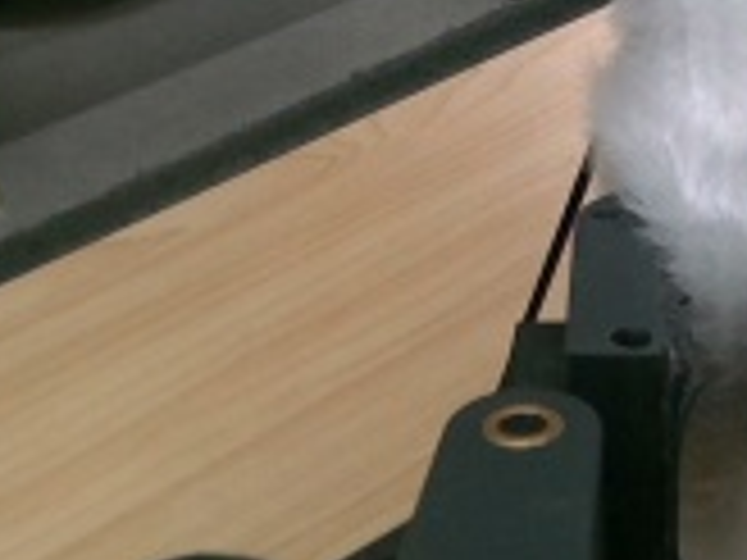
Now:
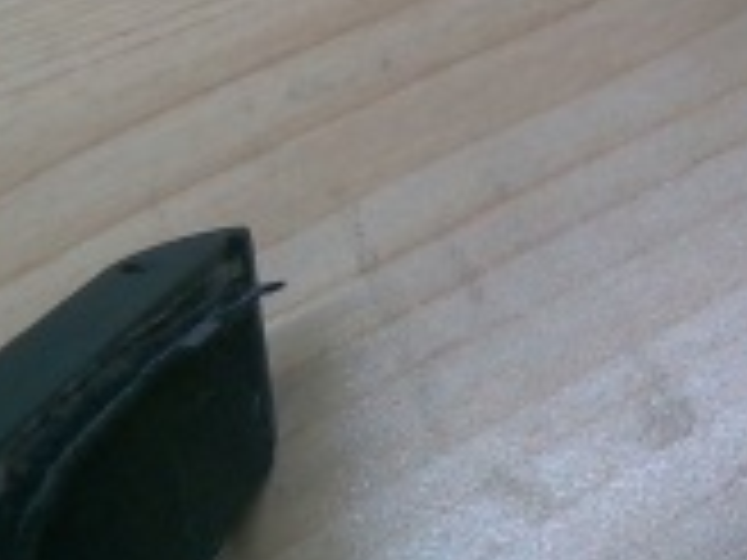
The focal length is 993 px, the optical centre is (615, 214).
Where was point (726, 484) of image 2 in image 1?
out of view
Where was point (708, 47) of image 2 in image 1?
out of view
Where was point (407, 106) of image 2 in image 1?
out of view
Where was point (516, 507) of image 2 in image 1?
out of view
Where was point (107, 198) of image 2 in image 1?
out of view
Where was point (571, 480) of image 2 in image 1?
out of view
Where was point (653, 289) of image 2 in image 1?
out of view
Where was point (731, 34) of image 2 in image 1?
out of view
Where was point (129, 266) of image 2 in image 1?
on the gripper
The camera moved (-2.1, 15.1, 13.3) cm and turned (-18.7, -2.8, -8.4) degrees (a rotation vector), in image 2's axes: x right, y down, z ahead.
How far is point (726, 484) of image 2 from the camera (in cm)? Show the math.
In image 1: out of view, so can't triangulate
Depth by eye ≈ 10.3 cm
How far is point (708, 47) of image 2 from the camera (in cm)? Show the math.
In image 1: out of view, so can't triangulate
Depth by eye ≈ 12.6 cm
